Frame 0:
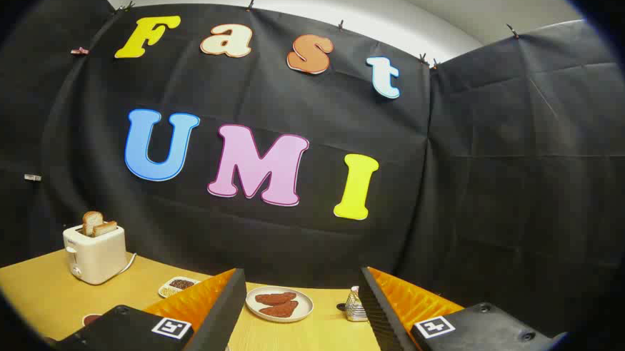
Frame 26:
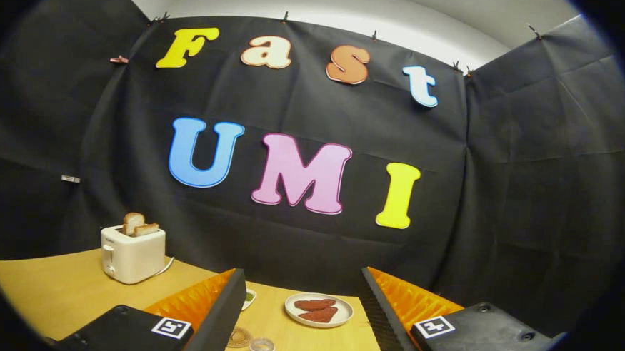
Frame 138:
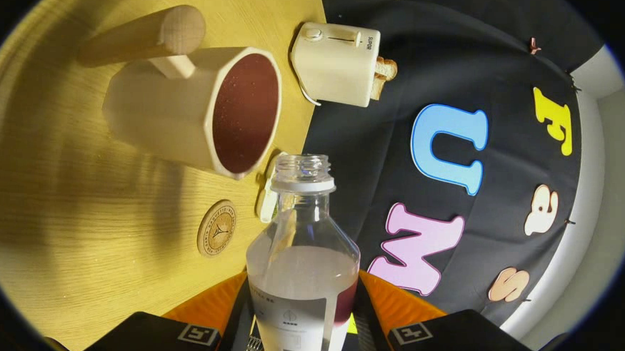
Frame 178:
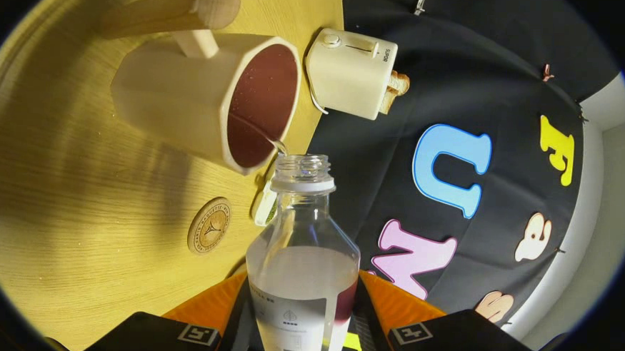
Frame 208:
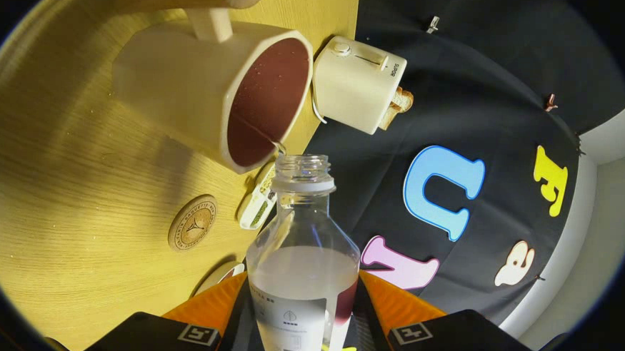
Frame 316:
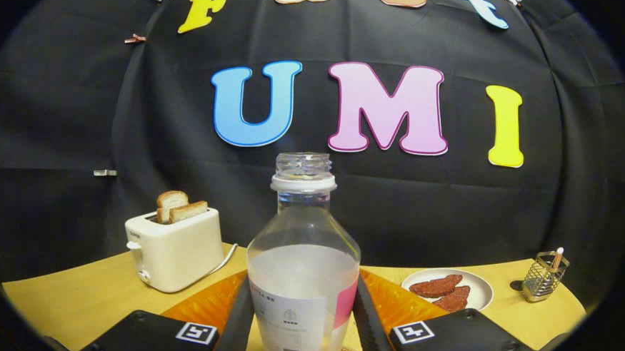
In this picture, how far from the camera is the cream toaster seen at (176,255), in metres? 0.375
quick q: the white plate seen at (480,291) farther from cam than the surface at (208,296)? yes
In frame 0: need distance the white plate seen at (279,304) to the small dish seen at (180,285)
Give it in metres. 0.312
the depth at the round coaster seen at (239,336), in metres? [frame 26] 0.335
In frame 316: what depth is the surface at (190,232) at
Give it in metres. 0.415
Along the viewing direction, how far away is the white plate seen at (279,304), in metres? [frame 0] 0.578
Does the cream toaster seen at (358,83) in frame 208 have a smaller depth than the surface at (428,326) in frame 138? no
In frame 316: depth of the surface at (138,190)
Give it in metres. 0.847
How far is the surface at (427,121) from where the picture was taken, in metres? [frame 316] 0.590
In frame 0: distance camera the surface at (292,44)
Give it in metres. 0.912
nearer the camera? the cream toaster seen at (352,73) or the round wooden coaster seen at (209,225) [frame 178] round wooden coaster
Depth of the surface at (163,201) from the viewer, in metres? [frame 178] 0.172
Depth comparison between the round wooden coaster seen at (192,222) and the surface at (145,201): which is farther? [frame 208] round wooden coaster seen at (192,222)
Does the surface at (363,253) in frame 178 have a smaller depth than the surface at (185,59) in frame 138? no
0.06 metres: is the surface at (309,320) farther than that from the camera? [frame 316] yes
